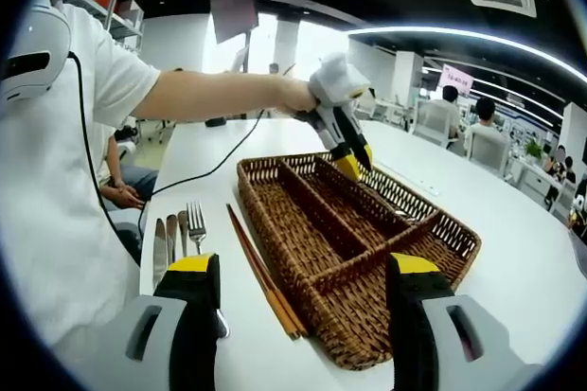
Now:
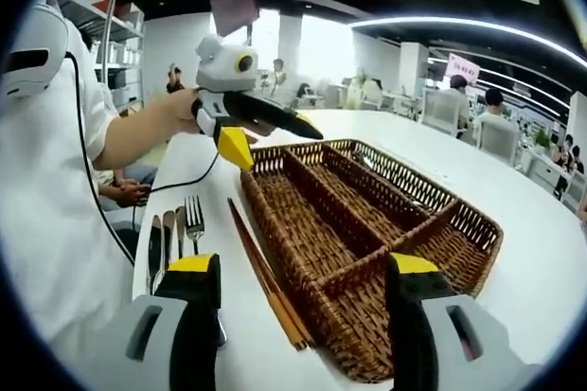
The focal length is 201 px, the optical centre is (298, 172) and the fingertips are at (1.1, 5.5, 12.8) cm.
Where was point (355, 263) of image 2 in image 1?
[342, 265]
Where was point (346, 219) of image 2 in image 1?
[335, 226]
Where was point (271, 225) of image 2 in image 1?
[268, 230]
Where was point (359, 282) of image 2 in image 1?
[345, 282]
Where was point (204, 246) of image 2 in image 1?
[205, 248]
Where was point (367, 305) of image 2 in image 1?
[353, 302]
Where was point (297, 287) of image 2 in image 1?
[292, 285]
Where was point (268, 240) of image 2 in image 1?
[265, 244]
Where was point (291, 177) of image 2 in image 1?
[284, 186]
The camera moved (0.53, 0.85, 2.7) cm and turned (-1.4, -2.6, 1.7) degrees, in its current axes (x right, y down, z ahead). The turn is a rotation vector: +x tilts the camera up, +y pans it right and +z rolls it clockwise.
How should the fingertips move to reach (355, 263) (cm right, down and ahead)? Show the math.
In image 1: (342, 265)
Lens distortion: small
Corrected for the turn = (342, 265) rotated by (1.4, 2.6, -1.7) degrees = (354, 259)
Parallax in y = 259 - 263 = -4 px, too small to triangulate
Depth by eye ~ 14.3 cm
Right of the camera ~ 4.5 cm
Down from the camera ~ 7.3 cm
From the fingertips = (right, down, depth) - fingertips = (4.5, 7.3, 14.3) - (1.1, 5.5, 12.8) = (3.4, 1.8, 1.5) cm
Is that point where the fingertips would close? no
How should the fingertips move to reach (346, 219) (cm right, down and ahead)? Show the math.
In image 1: (335, 226)
Lens distortion: small
Corrected for the turn = (335, 226) rotated by (1.4, 2.6, -1.7) degrees = (346, 220)
Parallax in y = 220 - 219 = 1 px, too small to triangulate
Depth by eye ~ 21.4 cm
Right of the camera ~ 5.3 cm
Down from the camera ~ 5.2 cm
From the fingertips = (right, down, depth) - fingertips = (5.3, 5.2, 21.4) - (1.1, 5.5, 12.8) = (4.2, -0.3, 8.6) cm
Is that point where the fingertips would close? no
